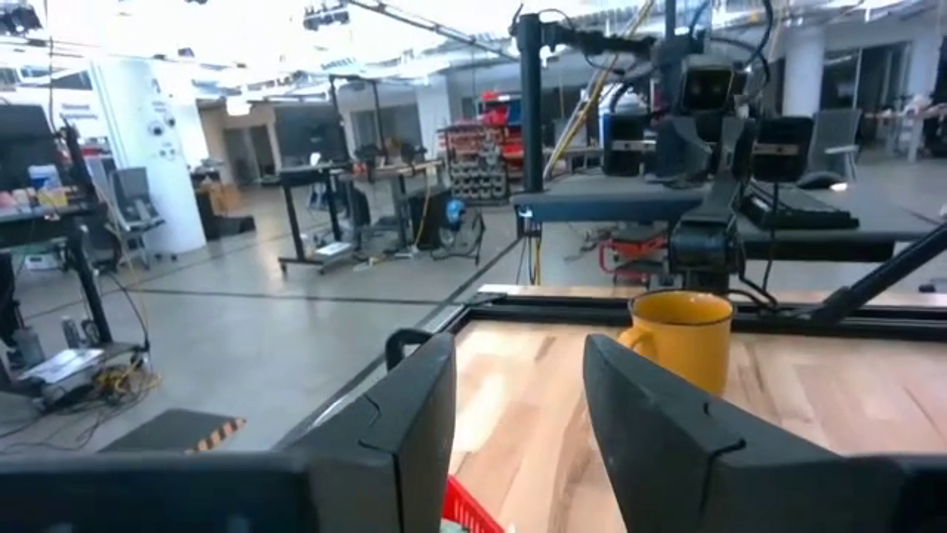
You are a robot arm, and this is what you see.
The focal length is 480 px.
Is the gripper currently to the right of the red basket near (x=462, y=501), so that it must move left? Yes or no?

Yes.

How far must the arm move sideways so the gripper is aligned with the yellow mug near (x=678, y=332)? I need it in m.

Right by 0.194 m.

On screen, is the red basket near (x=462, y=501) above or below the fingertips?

Below.

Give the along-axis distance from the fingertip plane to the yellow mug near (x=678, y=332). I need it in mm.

Around 343 mm.

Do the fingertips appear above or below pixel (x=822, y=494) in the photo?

Above.

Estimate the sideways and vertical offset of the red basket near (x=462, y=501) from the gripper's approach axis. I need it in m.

Left by 0.021 m, then down by 0.208 m.

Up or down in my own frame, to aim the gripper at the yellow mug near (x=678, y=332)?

Down.

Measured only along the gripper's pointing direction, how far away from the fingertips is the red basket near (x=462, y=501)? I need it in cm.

Around 16.1 cm.

